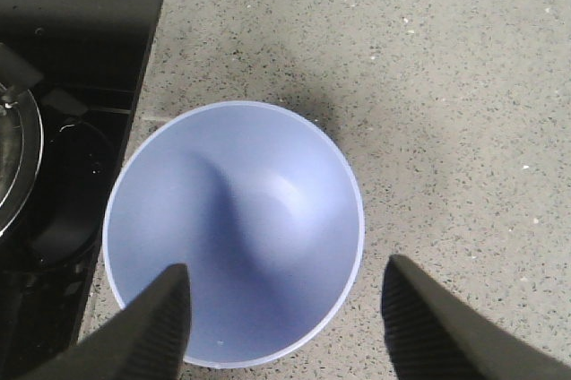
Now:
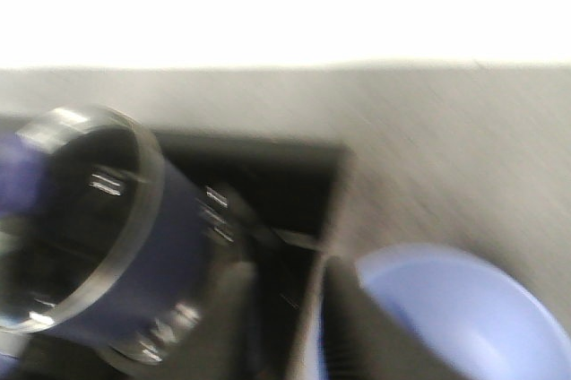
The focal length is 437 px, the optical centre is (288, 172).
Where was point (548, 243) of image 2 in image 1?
[354, 87]
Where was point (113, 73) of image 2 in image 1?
out of view
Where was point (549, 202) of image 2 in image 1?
[358, 47]
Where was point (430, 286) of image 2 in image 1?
[238, 137]
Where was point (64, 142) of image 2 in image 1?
out of view
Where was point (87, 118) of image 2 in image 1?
out of view
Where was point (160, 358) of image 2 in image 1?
on the gripper
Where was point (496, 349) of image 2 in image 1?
on the gripper
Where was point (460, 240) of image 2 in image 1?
[275, 91]
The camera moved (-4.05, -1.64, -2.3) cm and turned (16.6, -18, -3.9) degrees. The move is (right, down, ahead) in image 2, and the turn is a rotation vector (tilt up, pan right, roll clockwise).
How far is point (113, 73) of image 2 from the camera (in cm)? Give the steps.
Match in image 1: out of view, so can't triangulate
Depth ≈ 67.2 cm
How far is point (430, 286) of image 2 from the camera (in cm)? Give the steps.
Match in image 1: (238, 137)
Lens distortion: small
Without the rotation = (238, 137) rotated by (-16.6, 18, 3.9) degrees = (376, 268)
Disparity in x = 376 − 430 = -54 px
Pixels from centre = 376 − 288 = 88 px
Depth = (focal length × move right − pixels from centre × move ahead) ÷ disparity = (437 × (-4.05) − 88 × (-2.3)) ÷ (-54) = (-1769.85 − (-202.4)) ÷ (-54) = -1567.45 ÷ (-54) = 29.0 cm
